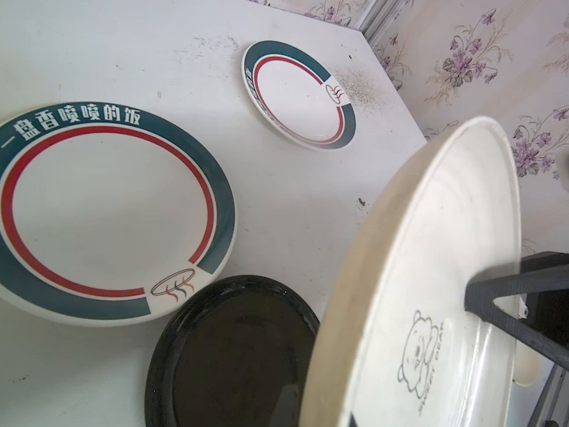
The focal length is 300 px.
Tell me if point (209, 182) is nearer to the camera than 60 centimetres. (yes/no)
Yes

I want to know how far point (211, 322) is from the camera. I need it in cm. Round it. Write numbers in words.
Twenty-five centimetres

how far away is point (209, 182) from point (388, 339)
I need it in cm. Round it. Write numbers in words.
Twenty-three centimetres

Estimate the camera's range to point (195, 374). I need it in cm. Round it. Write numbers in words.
Twenty-three centimetres

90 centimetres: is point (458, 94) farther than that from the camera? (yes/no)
No

